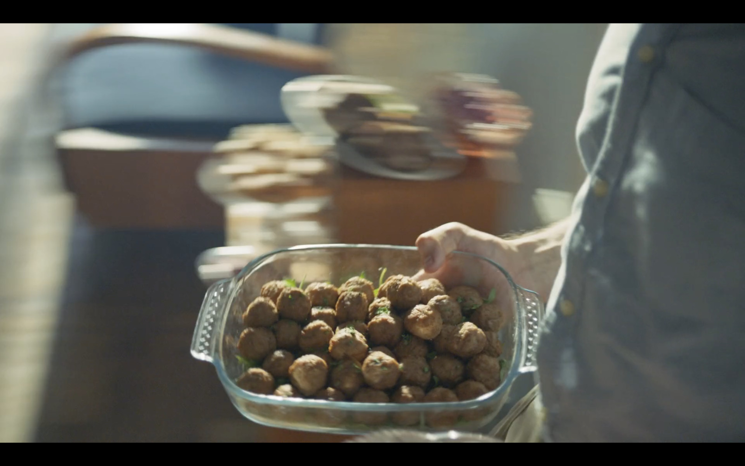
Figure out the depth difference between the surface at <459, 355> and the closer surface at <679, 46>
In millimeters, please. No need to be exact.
177 millimetres
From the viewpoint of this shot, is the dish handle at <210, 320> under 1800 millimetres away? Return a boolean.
true
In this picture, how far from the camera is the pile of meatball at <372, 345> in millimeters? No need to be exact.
1140 millimetres
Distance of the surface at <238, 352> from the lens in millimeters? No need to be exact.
1139 millimetres
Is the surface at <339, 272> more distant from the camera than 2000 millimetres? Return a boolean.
false
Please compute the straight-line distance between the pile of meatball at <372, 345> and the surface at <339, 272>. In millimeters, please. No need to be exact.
138 millimetres
